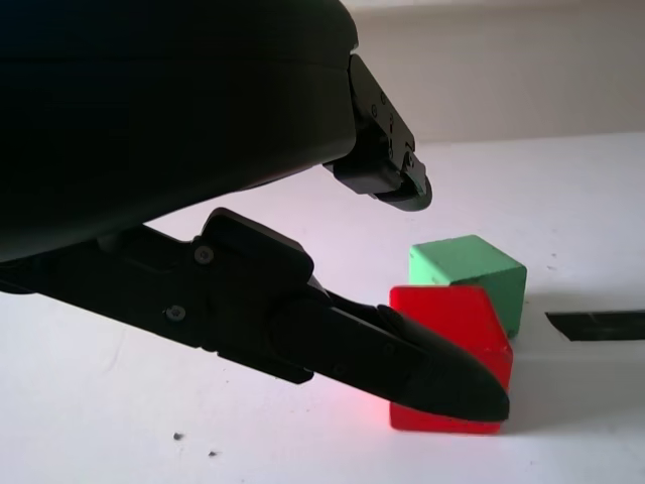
I want the one farther from the camera, the spot at (186, 409) or the spot at (467, 55). Reply in plain English.
The spot at (467, 55) lies farther out.
how far is the spot at (599, 413) from the spot at (186, 409) in real life
Reply in plain English.
Straight line: 19.7 cm.
Along the viewing direction, how far away is the spot at (564, 442)? Reply in plain English.
Roughly 16.8 cm from the viewpoint.
Estimate, in the real 3D scene, the distance from the spot at (564, 442) to the spot at (74, 461). Reply in plain English.
approx 21.9 cm
Which one is deeper in the image, the spot at (470, 101) or the spot at (74, 461)? Reply in plain English.
My answer is the spot at (470, 101).
How far from the spot at (365, 440) is the spot at (467, 55)? Reply in plain English.
It comes to 58.4 cm.
At what distance from the camera does the spot at (365, 440) appear? Reply in plain English.
I'd say 17.8 cm.
